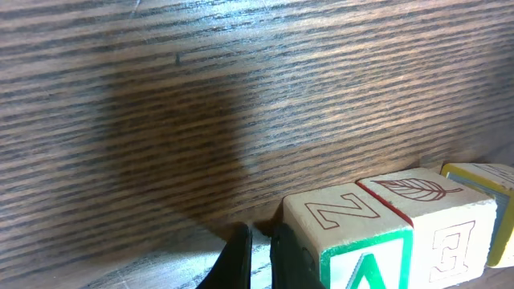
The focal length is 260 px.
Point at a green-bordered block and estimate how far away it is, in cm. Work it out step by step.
Pixel: (354, 235)
Edge pixels: (297, 236), (412, 236)
Size in pixels = 412 − 297 = 115 px
Real size ≈ 3.3 cm
Distance = focal length × real size ÷ size in pixels = 260 × 3.3 ÷ 115 = 7.5 cm
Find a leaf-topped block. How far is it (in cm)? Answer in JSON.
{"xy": [448, 212], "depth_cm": 7.6}
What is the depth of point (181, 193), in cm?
8.6
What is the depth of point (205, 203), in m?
0.089
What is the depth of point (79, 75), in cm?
7.0
